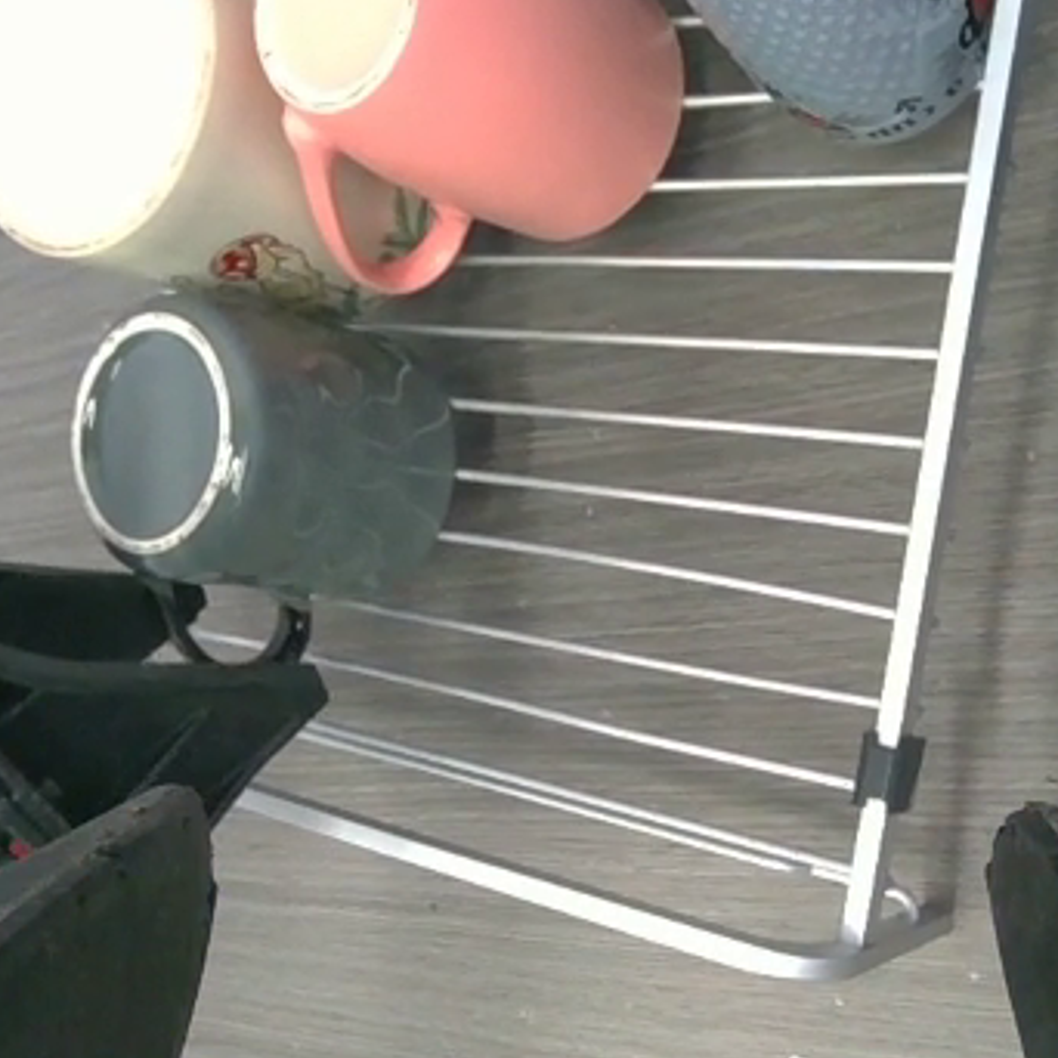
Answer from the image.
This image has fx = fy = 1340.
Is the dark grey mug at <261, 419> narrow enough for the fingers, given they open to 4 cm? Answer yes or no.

No.

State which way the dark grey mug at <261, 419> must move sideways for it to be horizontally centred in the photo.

Right.

